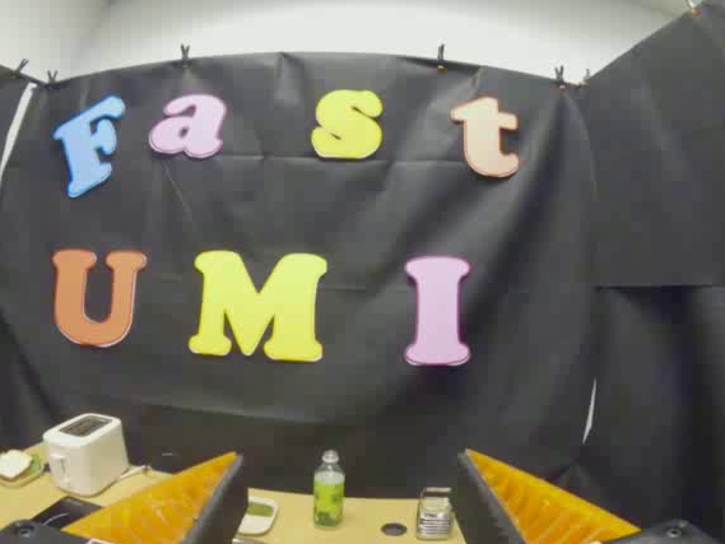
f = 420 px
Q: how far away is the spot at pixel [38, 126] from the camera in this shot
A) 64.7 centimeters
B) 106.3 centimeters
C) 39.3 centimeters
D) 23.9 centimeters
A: B)
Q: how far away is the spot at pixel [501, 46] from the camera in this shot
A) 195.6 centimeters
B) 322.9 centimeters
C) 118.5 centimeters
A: C)
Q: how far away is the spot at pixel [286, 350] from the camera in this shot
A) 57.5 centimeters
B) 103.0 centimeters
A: B)
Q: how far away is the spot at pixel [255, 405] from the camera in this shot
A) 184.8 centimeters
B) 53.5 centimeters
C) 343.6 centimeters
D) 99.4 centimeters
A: D)
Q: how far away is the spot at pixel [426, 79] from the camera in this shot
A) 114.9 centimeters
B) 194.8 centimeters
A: A)
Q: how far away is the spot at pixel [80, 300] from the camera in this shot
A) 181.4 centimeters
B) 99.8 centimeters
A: B)
